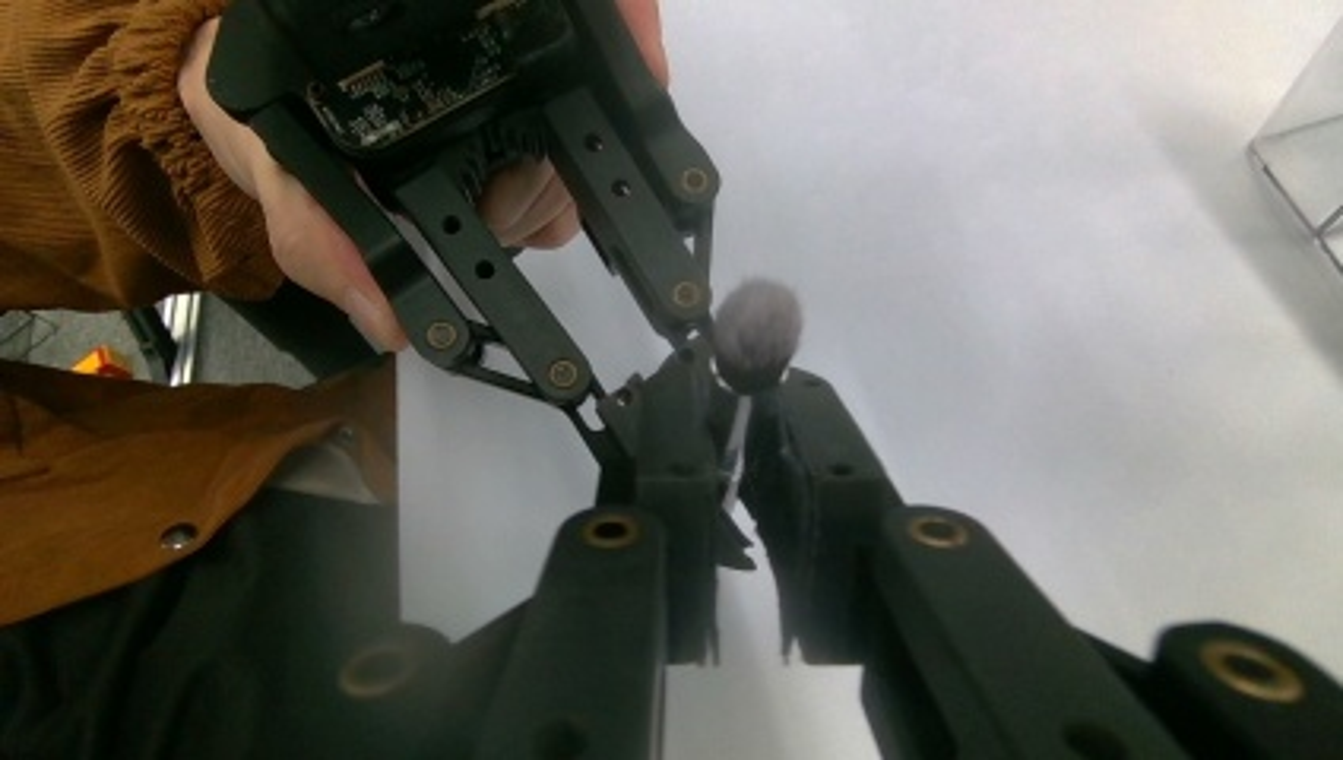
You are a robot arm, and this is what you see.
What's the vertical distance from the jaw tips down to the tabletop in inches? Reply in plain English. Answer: I'd estimate 4.9 in.
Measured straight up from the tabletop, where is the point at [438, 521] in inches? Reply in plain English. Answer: Its height is 0.0 in.
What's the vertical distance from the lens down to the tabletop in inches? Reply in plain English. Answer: The camera is at 9.0 in.
